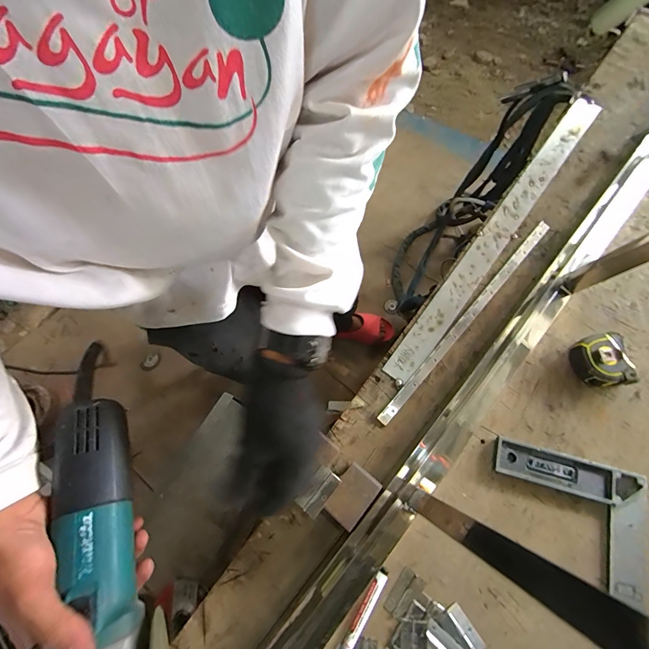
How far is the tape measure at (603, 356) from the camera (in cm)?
50.6
